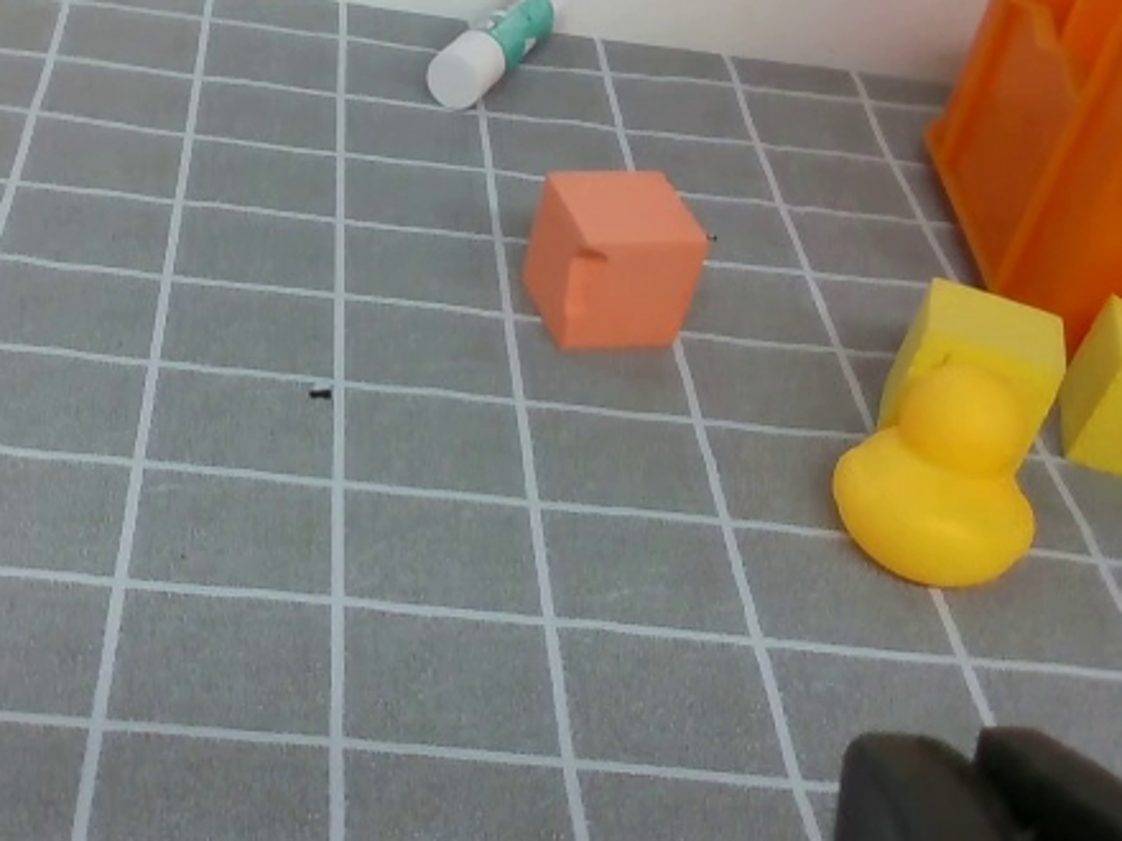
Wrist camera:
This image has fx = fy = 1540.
(1) what sideways direction should the yellow rubber duck move in to be centred in the image horizontally?
A: left
B: right
Solution: A
(2) Hey, quick question: would the yellow rubber duck be too wide for the gripper if the fingers open to 10 centimetres?
A: No
B: Yes
Solution: A
